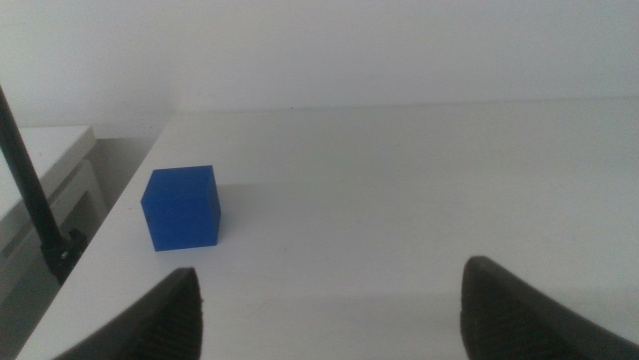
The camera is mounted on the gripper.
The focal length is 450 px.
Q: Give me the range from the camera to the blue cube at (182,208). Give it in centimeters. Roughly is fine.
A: 36
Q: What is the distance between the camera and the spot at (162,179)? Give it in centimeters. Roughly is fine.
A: 39
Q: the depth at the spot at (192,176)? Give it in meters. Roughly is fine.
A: 0.39
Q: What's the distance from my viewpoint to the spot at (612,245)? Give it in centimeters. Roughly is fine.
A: 36
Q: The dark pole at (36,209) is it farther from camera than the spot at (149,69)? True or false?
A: false
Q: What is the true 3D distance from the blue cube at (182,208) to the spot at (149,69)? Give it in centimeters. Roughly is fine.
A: 32
